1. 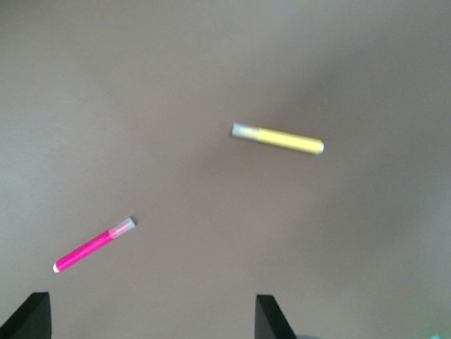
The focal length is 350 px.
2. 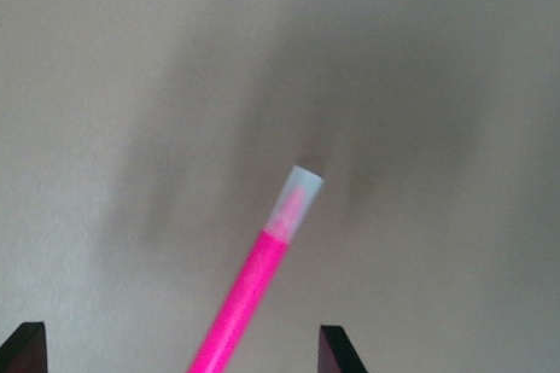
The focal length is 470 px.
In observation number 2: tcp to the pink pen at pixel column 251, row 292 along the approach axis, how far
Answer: 0.07m more.
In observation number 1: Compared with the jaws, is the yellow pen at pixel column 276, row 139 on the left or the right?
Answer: right
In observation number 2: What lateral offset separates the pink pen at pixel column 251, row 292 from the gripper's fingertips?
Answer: Roughly 0.03m to the right for the pink pen at pixel column 251, row 292.
